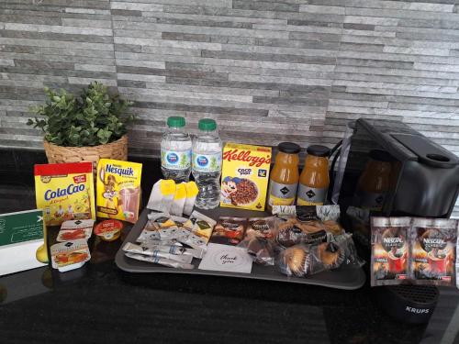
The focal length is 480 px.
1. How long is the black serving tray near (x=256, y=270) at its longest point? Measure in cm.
I'd put the black serving tray near (x=256, y=270) at 39.0 cm.
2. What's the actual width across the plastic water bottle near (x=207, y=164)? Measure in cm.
Best guess: 5.7 cm.
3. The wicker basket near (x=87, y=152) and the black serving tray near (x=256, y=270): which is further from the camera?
The wicker basket is farther.
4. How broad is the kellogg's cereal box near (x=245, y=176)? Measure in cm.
Something like 9.0 cm.
